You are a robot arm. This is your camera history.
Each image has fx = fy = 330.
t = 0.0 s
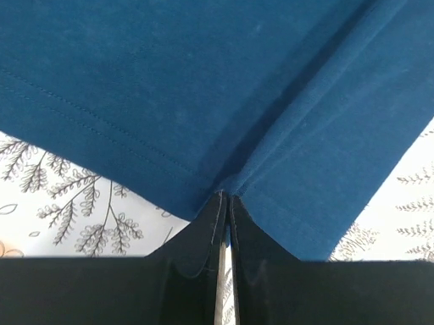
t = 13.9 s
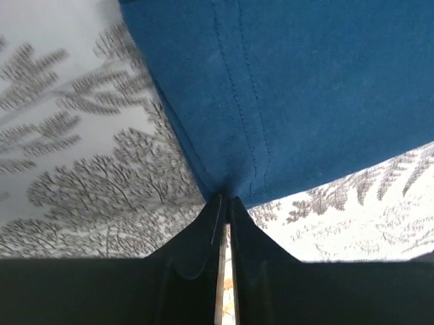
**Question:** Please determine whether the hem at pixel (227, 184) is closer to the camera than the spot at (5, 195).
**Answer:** no

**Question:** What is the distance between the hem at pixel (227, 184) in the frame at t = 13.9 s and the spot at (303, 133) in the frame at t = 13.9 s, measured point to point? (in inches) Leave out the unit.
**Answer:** 1.5

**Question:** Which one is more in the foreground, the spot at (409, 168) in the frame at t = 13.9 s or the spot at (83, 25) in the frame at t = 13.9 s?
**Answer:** spot at (83, 25) in the frame at t = 13.9 s

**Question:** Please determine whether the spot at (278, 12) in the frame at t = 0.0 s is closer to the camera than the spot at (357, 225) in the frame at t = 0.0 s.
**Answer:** yes

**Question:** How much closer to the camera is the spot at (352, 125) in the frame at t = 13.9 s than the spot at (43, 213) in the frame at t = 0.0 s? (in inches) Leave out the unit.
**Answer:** 1.0

